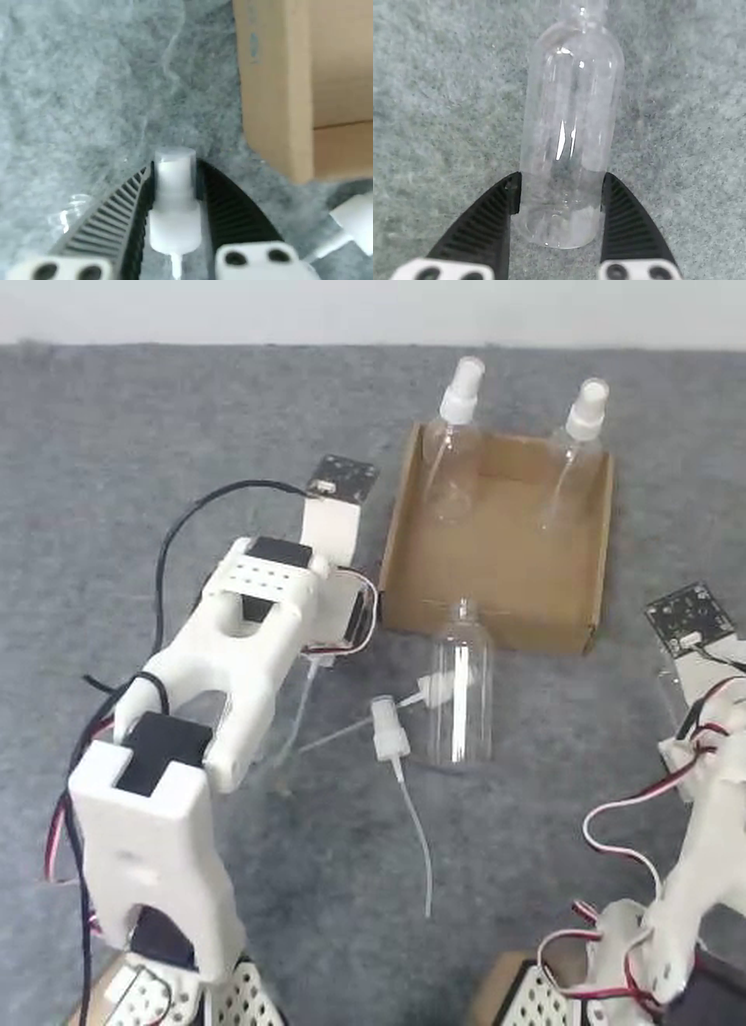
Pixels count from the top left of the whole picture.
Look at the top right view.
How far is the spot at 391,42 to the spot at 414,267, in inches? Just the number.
4.3
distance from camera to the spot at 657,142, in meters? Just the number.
0.161
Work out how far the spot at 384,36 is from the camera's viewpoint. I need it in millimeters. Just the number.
128
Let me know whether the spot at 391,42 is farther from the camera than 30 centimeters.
no
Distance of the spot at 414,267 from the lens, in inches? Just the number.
3.0
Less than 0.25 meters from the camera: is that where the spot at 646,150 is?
yes
